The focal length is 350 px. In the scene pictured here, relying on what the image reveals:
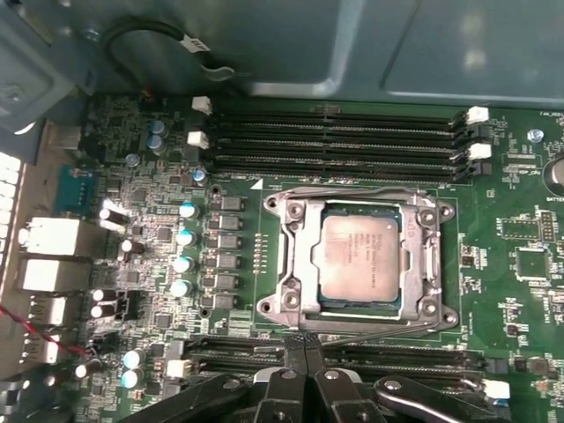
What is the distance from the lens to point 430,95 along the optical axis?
194 mm

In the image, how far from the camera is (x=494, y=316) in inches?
7.03

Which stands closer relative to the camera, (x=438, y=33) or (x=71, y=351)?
(x=438, y=33)

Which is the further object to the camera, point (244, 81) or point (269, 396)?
point (244, 81)

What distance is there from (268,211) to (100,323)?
107mm

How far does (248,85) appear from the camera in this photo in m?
0.201

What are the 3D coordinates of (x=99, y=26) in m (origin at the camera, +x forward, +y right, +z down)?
(0.151, -0.079, -0.083)

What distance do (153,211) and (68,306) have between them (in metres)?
0.063

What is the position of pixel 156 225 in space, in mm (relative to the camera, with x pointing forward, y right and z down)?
(192, -68, 6)

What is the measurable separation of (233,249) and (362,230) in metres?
0.068

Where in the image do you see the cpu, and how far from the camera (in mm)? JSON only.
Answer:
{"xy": [360, 259], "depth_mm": 178}

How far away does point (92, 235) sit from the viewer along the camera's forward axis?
177 mm

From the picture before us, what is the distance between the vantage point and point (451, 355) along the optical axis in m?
0.172

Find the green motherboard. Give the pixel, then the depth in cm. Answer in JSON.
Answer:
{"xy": [520, 292], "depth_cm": 18.1}

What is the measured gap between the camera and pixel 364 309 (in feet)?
0.585

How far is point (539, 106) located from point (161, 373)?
9.96 inches

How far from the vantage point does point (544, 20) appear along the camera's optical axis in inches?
5.46

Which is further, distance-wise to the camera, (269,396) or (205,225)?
(205,225)

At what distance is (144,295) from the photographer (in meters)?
0.185
